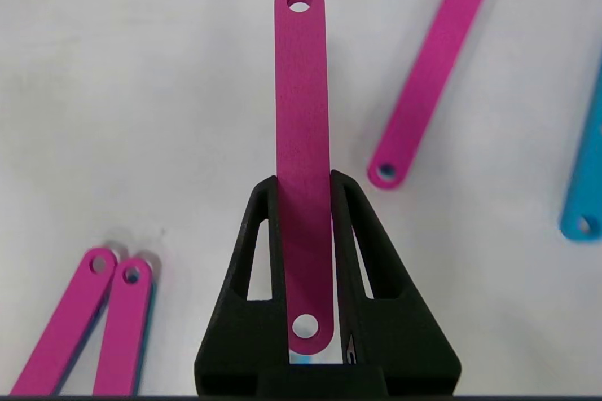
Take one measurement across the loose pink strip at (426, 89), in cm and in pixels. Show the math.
Physical span: about 1.8 cm
Edges: (406, 80), (440, 95)
Apparent span = sqrt((440 - 406)^2 + (95 - 80)^2) = 37 px
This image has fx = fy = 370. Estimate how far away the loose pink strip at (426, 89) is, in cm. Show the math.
Depth = focal length * physical span / apparent span = 370 * 1.8 / 37 = 18.0 cm
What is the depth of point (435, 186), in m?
0.190
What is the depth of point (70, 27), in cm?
23.2
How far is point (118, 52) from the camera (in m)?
0.225
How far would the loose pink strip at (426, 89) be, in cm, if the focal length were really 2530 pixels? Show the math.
Depth = focal length * physical span / apparent span = 2530 * 1.8 / 37 = 123.1 cm
